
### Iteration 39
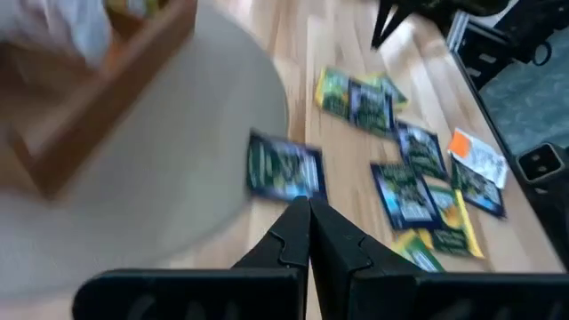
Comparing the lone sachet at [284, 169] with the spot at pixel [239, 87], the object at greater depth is the spot at pixel [239, 87].
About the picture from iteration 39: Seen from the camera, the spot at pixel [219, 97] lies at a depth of 11 in.

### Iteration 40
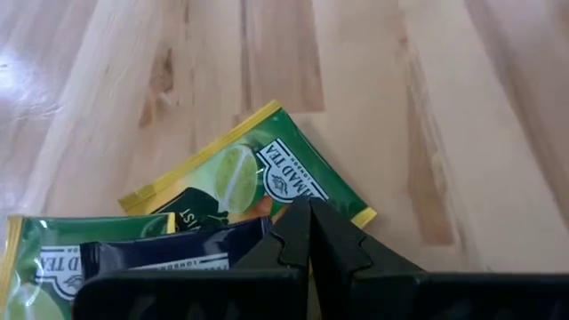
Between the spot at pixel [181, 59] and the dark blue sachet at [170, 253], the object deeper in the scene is the spot at pixel [181, 59].
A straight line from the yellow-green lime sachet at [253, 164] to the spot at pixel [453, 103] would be 3 in long.
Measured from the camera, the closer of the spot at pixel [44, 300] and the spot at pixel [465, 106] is the spot at pixel [44, 300].

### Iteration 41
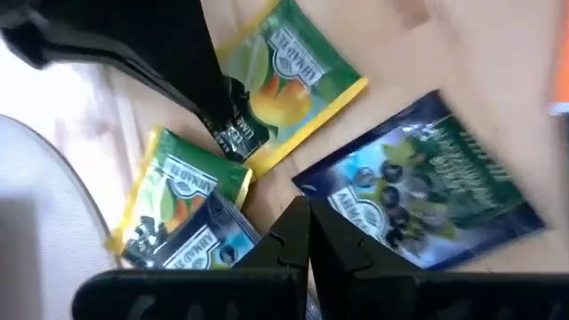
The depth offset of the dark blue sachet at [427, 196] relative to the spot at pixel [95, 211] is -2 in.
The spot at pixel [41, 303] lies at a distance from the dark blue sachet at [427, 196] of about 9 in.
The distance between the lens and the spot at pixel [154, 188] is 6 in.
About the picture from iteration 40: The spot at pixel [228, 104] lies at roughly 5 in from the camera.

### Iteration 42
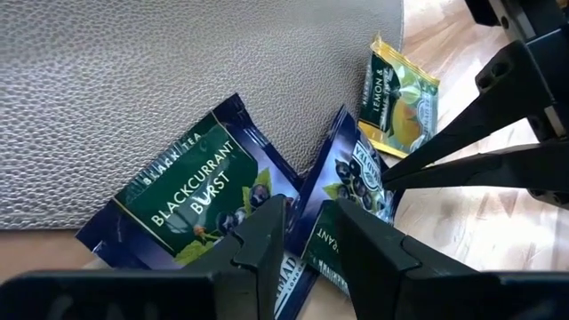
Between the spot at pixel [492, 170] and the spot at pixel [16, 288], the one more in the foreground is the spot at pixel [16, 288].
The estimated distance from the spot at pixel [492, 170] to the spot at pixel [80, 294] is 6 in.
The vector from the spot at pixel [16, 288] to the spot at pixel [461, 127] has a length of 7 in.
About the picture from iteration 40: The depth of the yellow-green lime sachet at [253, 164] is 4 in.
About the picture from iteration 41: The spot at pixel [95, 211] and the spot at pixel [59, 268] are 2 in apart.
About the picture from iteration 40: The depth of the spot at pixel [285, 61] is 5 in.
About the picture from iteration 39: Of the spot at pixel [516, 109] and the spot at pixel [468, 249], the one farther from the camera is the spot at pixel [516, 109].
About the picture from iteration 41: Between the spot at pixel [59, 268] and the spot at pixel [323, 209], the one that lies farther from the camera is the spot at pixel [59, 268].
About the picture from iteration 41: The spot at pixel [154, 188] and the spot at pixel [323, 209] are 4 in apart.
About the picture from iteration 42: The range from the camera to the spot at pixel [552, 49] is 5 in.
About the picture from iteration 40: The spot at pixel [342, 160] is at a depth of 4 in.
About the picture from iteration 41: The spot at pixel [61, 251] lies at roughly 7 in from the camera.
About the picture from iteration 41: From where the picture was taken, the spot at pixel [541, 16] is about 4 in away.
